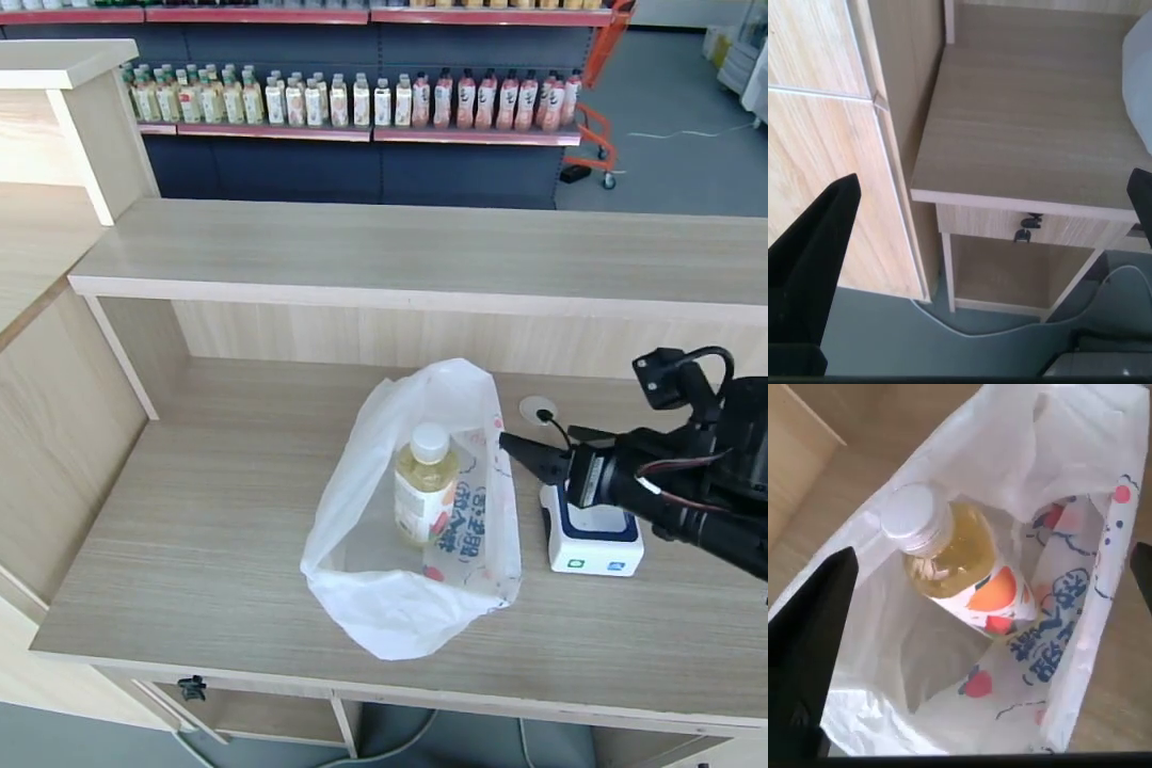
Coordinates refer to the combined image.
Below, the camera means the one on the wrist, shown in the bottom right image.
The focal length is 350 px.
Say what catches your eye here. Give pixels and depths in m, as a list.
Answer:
- bag (1093,480): 0.288 m
- bottle (957,566): 0.213 m

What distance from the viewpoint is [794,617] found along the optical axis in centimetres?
8.7

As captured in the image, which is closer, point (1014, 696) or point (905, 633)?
point (1014, 696)

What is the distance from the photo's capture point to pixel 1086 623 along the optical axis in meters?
0.220

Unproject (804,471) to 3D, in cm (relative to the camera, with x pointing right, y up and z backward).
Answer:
(-25.1, 16.9, -56.8)

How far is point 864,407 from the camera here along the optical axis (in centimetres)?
57.6

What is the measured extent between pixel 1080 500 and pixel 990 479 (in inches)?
3.55

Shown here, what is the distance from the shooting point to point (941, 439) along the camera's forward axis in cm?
23.6

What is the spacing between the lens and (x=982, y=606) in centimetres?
25.0

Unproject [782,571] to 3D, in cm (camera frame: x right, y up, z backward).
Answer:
(-26.7, 0.7, -53.0)

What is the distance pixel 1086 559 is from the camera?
30.5 centimetres

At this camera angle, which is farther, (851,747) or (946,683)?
(946,683)

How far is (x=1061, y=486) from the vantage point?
31.1cm

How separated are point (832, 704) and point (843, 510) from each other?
0.340 metres

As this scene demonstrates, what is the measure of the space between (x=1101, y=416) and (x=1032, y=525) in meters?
0.125

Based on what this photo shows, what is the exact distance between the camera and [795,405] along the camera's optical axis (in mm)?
518

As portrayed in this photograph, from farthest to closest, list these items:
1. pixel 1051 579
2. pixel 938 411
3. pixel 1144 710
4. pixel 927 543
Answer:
pixel 938 411
pixel 1051 579
pixel 1144 710
pixel 927 543

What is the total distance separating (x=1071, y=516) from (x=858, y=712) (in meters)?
0.241
